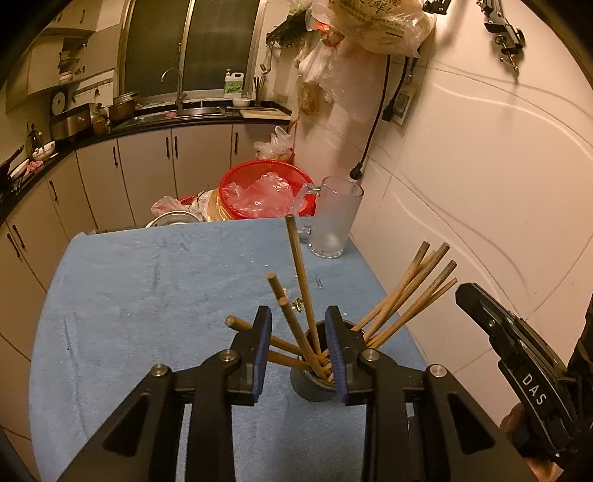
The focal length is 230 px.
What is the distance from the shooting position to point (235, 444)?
0.643 feet

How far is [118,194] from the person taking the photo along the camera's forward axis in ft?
3.740

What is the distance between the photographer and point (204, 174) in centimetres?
128.6

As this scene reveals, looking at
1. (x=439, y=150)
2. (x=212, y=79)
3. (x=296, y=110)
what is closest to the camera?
(x=439, y=150)

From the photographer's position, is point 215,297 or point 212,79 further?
point 212,79

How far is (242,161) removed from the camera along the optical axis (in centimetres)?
130.0

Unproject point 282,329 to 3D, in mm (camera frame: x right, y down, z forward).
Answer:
(-20, 114, 332)

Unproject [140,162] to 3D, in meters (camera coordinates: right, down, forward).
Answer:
(-0.951, -0.562, 1.069)

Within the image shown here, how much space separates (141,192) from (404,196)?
1493 mm

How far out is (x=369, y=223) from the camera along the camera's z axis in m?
0.629

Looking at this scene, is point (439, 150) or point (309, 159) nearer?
point (439, 150)

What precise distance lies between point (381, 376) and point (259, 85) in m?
1.872

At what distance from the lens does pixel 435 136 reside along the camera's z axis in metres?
0.359

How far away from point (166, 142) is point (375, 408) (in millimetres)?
1450

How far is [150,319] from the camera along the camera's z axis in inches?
11.47

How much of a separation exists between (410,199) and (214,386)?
524mm

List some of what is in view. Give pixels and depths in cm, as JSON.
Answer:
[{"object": "dark holder cup", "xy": [313, 386], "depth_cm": 21.1}]

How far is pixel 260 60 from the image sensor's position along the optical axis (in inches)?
47.99
